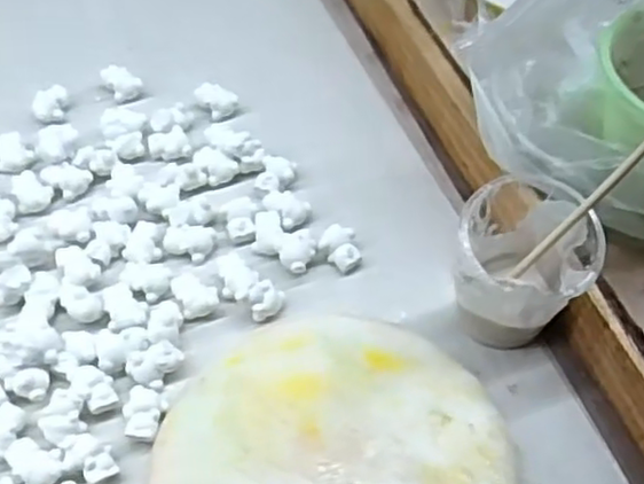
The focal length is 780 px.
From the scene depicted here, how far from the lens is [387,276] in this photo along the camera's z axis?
428mm

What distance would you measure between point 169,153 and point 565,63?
229 millimetres

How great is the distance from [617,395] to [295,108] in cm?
26.4

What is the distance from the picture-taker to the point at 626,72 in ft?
1.446

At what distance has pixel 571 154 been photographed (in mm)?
393

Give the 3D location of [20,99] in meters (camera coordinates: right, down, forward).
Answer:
(-0.184, -0.086, 0.499)

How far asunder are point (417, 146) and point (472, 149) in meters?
0.047

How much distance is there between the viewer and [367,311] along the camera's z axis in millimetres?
415

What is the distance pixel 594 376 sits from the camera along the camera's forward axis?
384 millimetres

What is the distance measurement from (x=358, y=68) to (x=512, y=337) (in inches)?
8.84

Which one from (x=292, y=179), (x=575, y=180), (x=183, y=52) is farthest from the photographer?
(x=183, y=52)

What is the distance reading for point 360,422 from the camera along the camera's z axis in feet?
1.176

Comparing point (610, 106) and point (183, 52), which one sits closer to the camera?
point (610, 106)

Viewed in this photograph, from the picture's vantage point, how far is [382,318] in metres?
0.412

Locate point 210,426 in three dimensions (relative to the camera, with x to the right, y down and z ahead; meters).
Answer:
(-0.051, 0.085, 0.358)

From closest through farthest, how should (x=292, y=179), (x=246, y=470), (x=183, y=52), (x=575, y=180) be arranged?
1. (x=246, y=470)
2. (x=575, y=180)
3. (x=292, y=179)
4. (x=183, y=52)

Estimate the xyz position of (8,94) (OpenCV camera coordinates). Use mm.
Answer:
(-192, -89, 502)

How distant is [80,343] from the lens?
0.390 meters

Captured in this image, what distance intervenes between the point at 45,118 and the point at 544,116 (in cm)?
29.5

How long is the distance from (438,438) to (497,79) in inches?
7.64

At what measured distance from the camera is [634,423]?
0.361m

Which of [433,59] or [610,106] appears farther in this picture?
[433,59]

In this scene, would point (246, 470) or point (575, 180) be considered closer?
point (246, 470)
